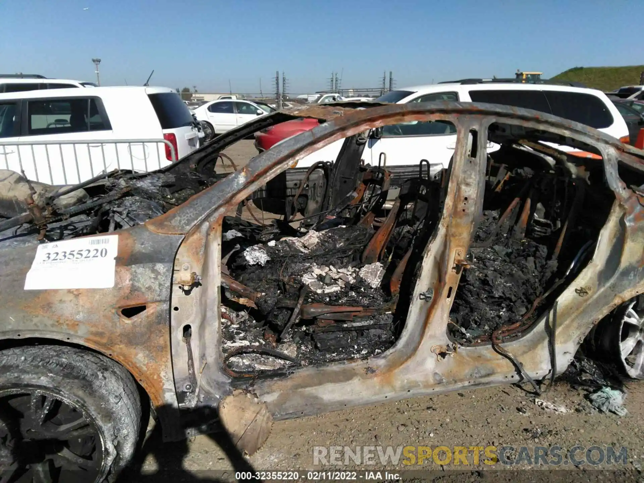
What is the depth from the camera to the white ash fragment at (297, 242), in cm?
360.5
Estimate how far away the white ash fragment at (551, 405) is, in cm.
268.4
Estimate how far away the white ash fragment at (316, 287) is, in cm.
300.0
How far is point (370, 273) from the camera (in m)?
3.121
